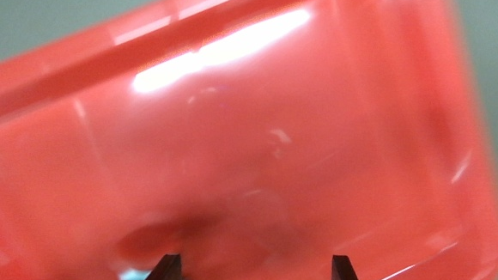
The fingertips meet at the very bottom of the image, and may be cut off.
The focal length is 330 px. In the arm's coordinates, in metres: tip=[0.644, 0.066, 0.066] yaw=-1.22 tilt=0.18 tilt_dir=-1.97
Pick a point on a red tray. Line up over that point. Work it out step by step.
Red tray: pixel (273, 119)
Going straight down, the gripper lands at: (249, 212)
Offset right in the picture ≈ 0.019 m
Offset up in the picture ≈ 0.063 m
Picture right, in the arm's axes = (cos(yaw), sin(yaw)) = (cos(-1.22), sin(-1.22)) = (0.344, -0.939)
Picture up, in the arm's axes = (-sin(yaw), cos(yaw)) = (0.939, 0.344)
Move = offset right · picture right + offset up · picture up = 0.019 · (0.344, -0.939) + 0.063 · (0.939, 0.344) = (0.066, 0.004) m
Goal = tip + move = (0.644, 0.066) + (0.066, 0.004) = (0.710, 0.070) m
Length of the move = √(0.066² + 0.004²) = 0.066 m
Lined up before the move (within 0.02 m)? 0.066 ≥ 0.02, so no
